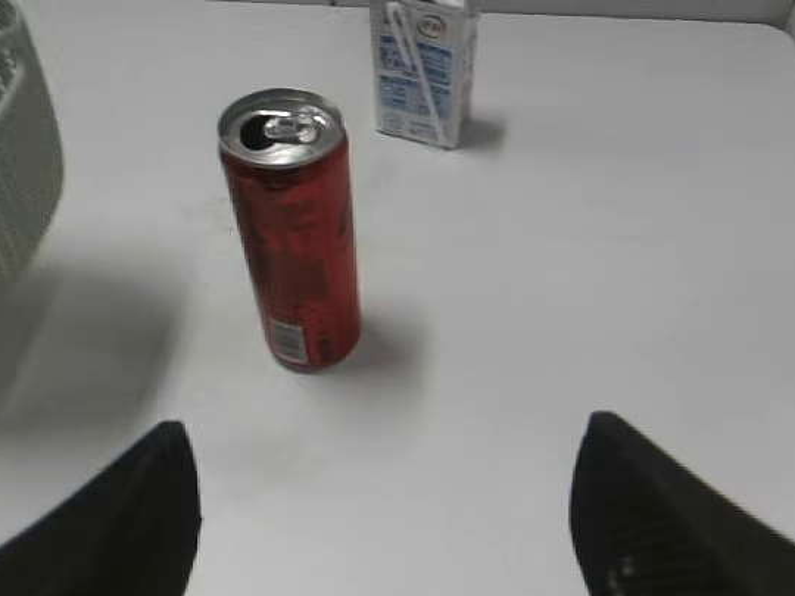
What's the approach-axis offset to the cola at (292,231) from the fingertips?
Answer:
200 mm.
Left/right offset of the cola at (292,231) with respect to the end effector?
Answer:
Left by 38 mm.
